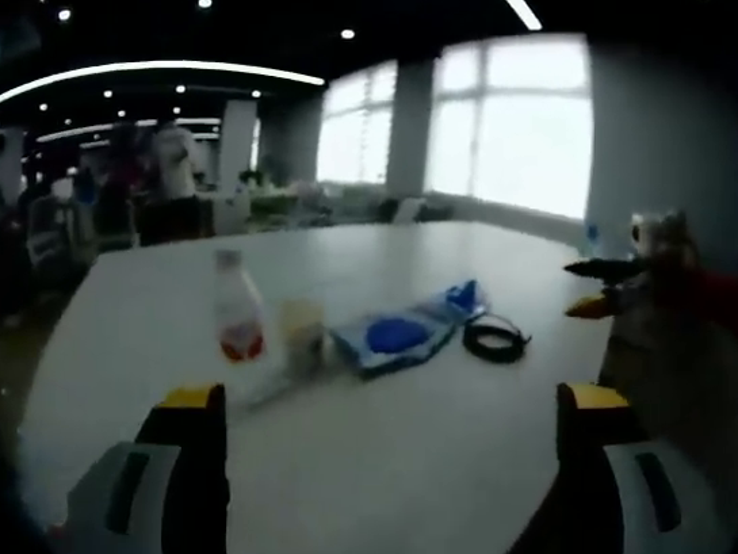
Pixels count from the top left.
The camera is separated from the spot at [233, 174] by 4.93m.
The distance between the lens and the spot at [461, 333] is 0.48m.
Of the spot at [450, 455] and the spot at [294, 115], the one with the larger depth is the spot at [294, 115].
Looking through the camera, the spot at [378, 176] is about 3.63m away.
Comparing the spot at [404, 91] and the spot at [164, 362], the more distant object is the spot at [404, 91].
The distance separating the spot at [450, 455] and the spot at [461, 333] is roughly 0.27m.
